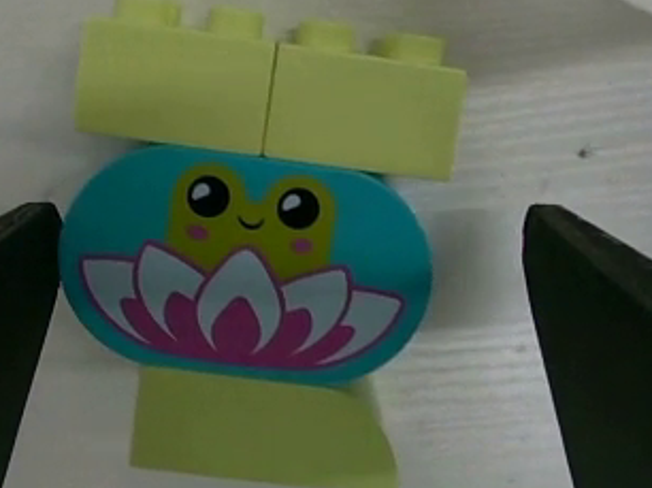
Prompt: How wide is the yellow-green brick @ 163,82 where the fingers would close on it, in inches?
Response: 0.7 in

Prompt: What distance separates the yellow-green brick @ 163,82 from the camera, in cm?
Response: 13.6 cm

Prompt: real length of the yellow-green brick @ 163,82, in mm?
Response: 31 mm

